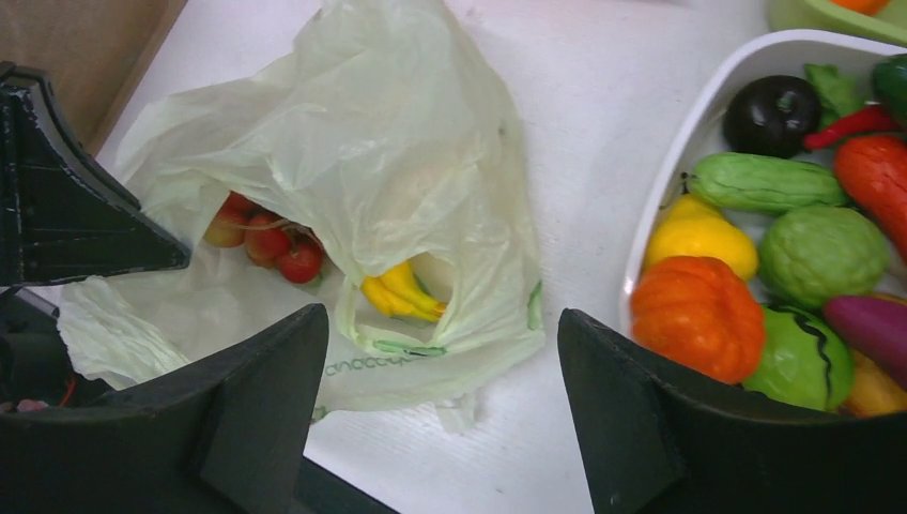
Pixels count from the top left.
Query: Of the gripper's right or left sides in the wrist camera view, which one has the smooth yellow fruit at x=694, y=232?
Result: right
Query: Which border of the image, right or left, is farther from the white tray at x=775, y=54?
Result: left
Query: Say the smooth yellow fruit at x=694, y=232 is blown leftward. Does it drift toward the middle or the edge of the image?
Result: the middle
